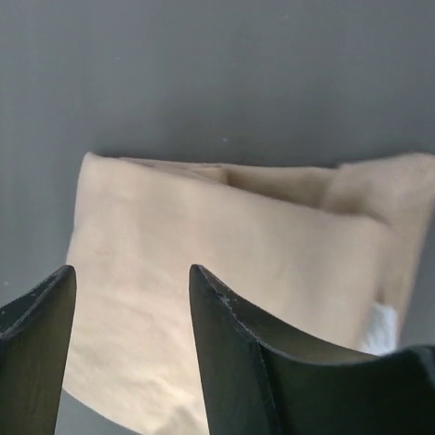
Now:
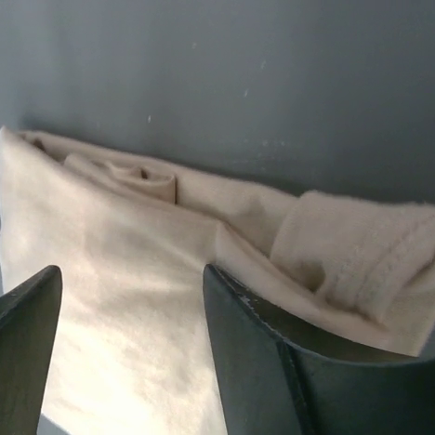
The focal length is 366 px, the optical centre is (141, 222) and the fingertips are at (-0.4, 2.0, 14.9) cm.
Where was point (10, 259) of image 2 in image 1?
[81, 256]
